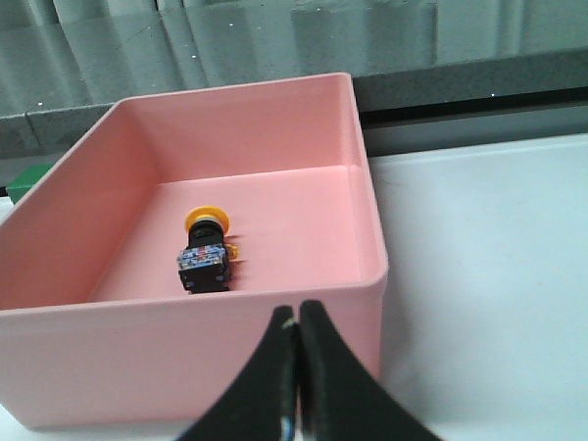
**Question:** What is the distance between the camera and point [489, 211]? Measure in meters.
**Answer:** 0.409 m.

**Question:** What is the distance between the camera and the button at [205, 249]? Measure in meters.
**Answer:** 0.362 m.

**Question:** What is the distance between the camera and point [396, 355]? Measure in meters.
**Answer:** 0.297 m.

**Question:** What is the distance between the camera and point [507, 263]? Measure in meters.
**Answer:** 0.352 m.

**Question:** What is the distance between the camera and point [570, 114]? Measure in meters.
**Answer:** 0.485 m.

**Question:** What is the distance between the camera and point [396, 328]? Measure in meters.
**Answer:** 0.315 m.

